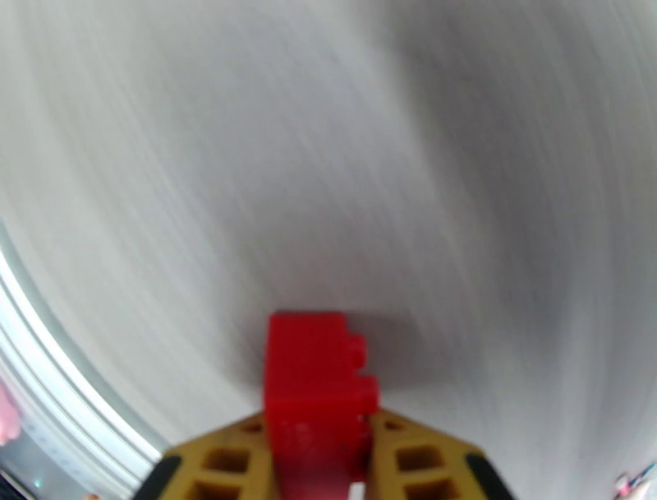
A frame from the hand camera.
Q1. If I'm looking through this camera, how far away is the point at (126, 356) in cm?
A1. 10

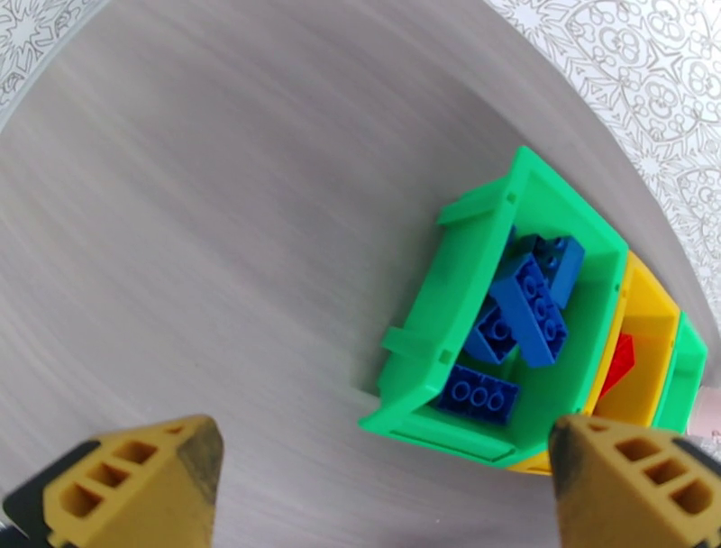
Q2. If I'm looking through this camera, how far away is the point at (658, 270) in cm?
A2. 37

